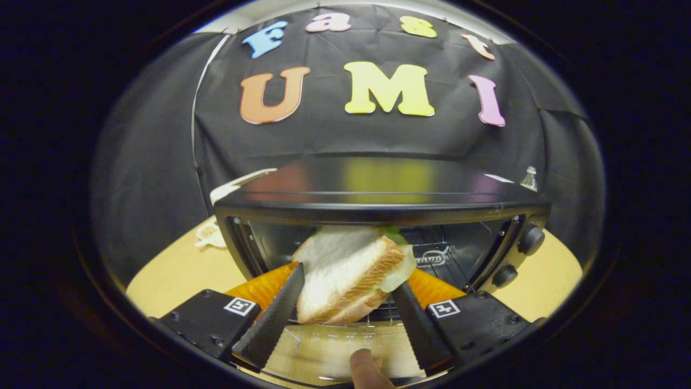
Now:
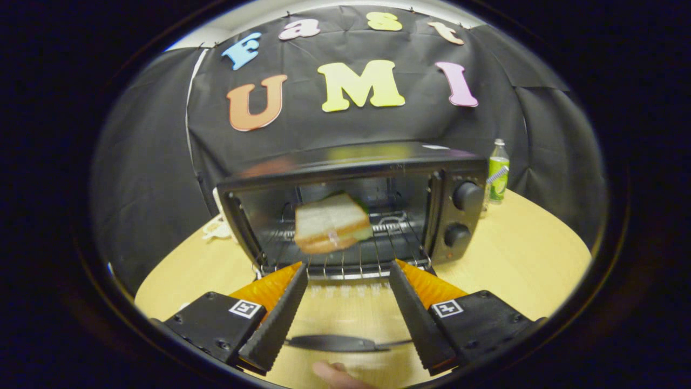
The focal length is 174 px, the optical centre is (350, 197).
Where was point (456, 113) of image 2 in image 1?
[483, 131]
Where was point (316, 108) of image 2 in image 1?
[338, 108]
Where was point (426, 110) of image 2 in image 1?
[454, 124]
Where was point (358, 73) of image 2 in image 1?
[388, 76]
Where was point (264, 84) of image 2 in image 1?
[284, 75]
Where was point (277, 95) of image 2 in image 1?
[296, 89]
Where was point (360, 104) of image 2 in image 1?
[387, 109]
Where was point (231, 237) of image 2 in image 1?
[228, 252]
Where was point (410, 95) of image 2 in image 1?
[440, 107]
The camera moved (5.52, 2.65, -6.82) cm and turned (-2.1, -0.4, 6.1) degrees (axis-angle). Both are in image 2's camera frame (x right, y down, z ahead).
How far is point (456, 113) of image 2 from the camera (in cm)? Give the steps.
Match in image 1: (483, 131)
Lens distortion: too large to triangulate
Depth ~ 52.0 cm
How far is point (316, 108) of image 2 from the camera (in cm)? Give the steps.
Match in image 1: (338, 108)
Lens distortion: too large to triangulate
Depth ~ 57.6 cm
